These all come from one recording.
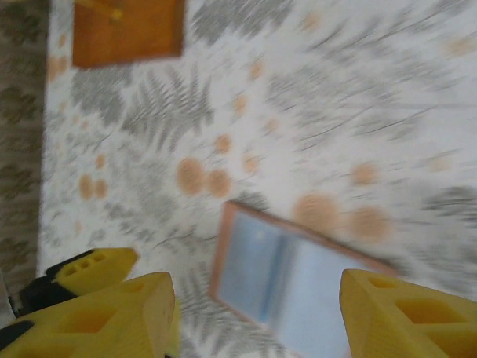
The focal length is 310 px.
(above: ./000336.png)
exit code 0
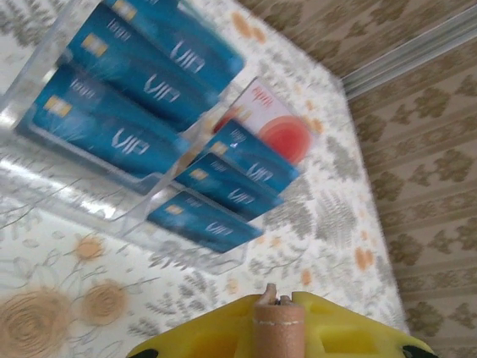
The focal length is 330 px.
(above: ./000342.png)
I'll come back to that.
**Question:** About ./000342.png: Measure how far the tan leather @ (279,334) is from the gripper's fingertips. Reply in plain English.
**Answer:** Straight-line range from the fingertips to the tan leather @ (279,334): 35 millimetres.

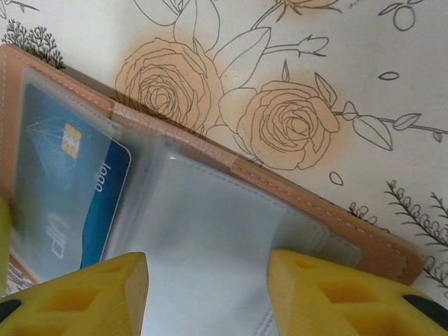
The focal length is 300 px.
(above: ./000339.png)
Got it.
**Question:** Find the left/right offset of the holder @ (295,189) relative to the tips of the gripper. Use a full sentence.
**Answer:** The side offset from the fingertips to the holder @ (295,189) works out to 26 millimetres right.

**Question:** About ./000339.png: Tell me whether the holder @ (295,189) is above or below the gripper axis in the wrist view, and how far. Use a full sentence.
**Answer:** Relative to where the jaws point in the wrist view, the holder @ (295,189) is 24 millimetres up.

